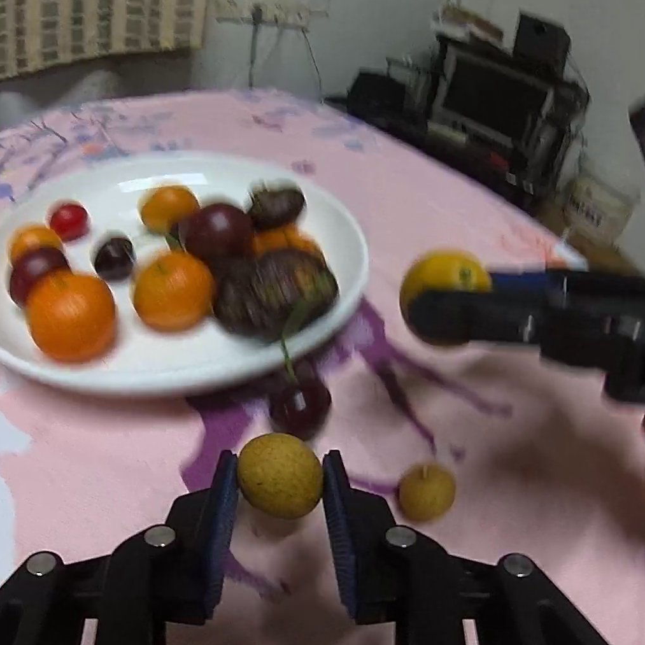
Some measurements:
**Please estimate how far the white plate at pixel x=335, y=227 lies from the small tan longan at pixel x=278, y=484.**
20.3 cm

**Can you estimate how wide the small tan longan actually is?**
2.5 cm

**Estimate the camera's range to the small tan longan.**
10.6 cm

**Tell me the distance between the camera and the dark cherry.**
16.1 cm

